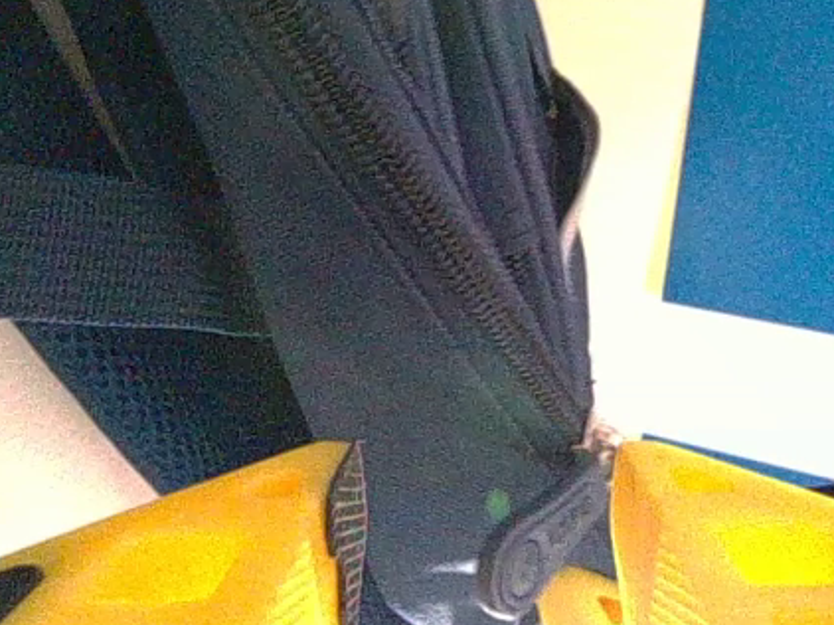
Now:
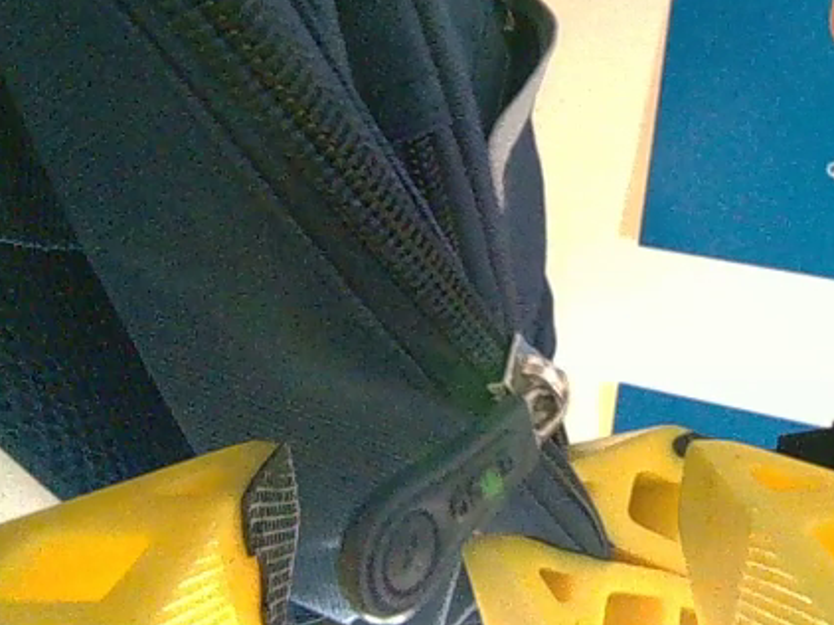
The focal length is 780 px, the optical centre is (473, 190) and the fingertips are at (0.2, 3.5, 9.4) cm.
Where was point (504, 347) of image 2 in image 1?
[581, 415]
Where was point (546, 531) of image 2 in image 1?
[604, 564]
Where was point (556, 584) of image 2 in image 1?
[611, 609]
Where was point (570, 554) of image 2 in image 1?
[613, 582]
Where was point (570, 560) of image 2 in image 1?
[616, 591]
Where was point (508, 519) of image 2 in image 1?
[580, 553]
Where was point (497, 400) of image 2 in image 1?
[578, 458]
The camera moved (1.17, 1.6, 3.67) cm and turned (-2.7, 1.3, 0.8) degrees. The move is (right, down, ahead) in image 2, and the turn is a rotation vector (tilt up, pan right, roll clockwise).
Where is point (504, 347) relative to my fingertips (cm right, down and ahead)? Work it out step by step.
In image 1: (581, 415)
Lens distortion: small
Without the rotation = (581, 415) rotated by (2.7, -1.3, -0.8) degrees = (565, 374)
Parallax in x = 565 - 504 = 61 px
Pixels from centre = 565 - 473 = 92 px
Depth = (focal length * move right - pixels from centre * move ahead) / parallax = (780 * 1.17 - 92 * 3.67) / 61 = (912.6 - 337.64) / 61 = 574.96 / 61 = 9.4 cm
Right of the camera = (x - centre x) * depth / focal length = (504 - 473) * 9.4 / 780 = 0.4 cm
Down from the camera = (y - centre y) * depth / focal length = (347 - 190) * 9.4 / 780 = 1.9 cm
Offset = (right, down, depth) - fingertips = (0.4, 1.9, 9.4) - (0.2, 3.5, 9.4) = (0.2, -1.6, 0.0) cm
Would the fingertips close on that exact spot? maybe
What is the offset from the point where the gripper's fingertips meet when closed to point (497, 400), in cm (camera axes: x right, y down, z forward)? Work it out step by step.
In image 1: (578, 458)
Lens distortion: small
Without the rotation = (578, 458) rotated by (2.7, -1.3, -0.8) degrees = (562, 416)
Parallax in x = 562 - 497 = 65 px
Pixels from centre = 562 - 473 = 89 px
Depth = (focal length * move right - pixels from centre * move ahead) / parallax = (780 * 1.17 - 89 * 3.67) / 65 = (912.6 - 326.63) / 65 = 585.97 / 65 = 9.0 cm
Right of the camera = (x - centre x) * depth / focal length = (497 - 473) * 9.0 / 780 = 0.3 cm
Down from the camera = (y - centre y) * depth / focal length = (400 - 190) * 9.0 / 780 = 2.4 cm
Offset = (right, down, depth) - fingertips = (0.3, 2.4, 9.0) - (0.2, 3.5, 9.4) = (0.1, -1.1, -0.4) cm
Would the fingertips close on that exact spot? maybe
